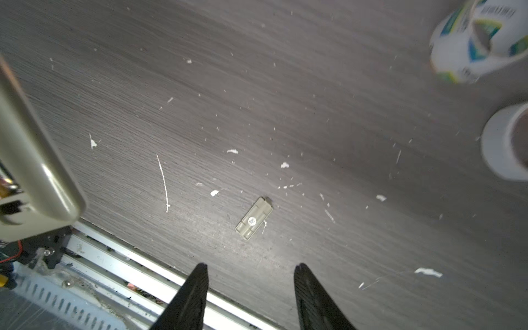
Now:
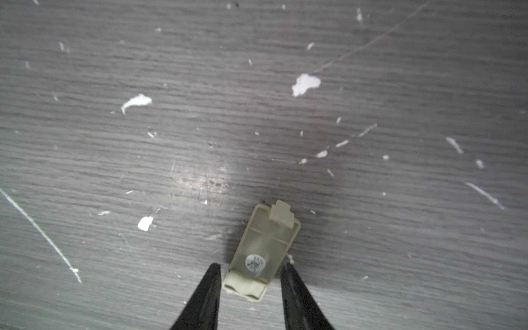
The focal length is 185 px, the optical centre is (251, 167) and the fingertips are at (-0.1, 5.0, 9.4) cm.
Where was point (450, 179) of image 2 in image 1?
[320, 207]
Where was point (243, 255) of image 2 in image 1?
[248, 216]
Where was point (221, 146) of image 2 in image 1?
[254, 174]
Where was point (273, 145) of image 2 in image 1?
[271, 179]
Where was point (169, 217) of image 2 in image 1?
[225, 193]
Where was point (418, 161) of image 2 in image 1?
[311, 198]
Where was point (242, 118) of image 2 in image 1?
[264, 168]
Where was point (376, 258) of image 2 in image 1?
[295, 231]
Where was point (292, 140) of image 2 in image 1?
[277, 180]
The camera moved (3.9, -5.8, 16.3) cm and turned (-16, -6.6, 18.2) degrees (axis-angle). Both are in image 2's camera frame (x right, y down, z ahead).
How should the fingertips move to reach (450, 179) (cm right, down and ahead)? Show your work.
Match in image 1: (320, 207)
Lens distortion: small
With the camera's turn undone = (320, 207) rotated by (16, 6.6, -18.2) degrees = (346, 128)
Disparity in x = 346 − 450 = -104 px
Pixels from centre = 346 − 251 = 95 px
Depth = (focal length × move right − pixels from centre × move ahead) / disparity = (185 × 3.9 − 95 × 16.3) / (-104) = (721.5 − 1548.5) / (-104) = -827 / (-104) = 8.0 cm
Right of the camera = (x − centre x) × depth / focal length = (450 − 251) × 8.0 / 185 = 8.6 cm
Down from the camera = (y − centre y) × depth / focal length = (179 − 167) × 8.0 / 185 = 0.5 cm
From the fingertips = (right, down, depth) − fingertips = (8.6, 0.5, 8.0) − (-0.1, 5.0, 9.4) = (8.7, -4.5, -1.4) cm
Would closing now pinch that exact spot? no
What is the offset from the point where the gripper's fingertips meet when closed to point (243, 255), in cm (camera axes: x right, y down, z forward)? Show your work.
Match in image 1: (248, 216)
Lens distortion: small
With the camera's turn undone = (248, 216) rotated by (16, 6.6, -18.2) degrees = (276, 159)
Disparity in y = 159 − 255 = -96 px
Pixels from centre = 159 − 167 = -8 px
Depth = (focal length × move down − pixels from centre × move ahead) / disparity = (185 × (-5.8) − (-8) × 16.3) / (-96) = (-1073 − (-130.4)) / (-96) = -942.6 / (-96) = 9.8 cm
Right of the camera ≈ -0.4 cm
Down from the camera ≈ 4.4 cm
From the fingertips = (right, down, depth) − fingertips = (-0.4, 4.4, 9.8) − (-0.1, 5.0, 9.4) = (-0.3, -0.6, 0.4) cm
Would closing now pinch that exact spot? maybe
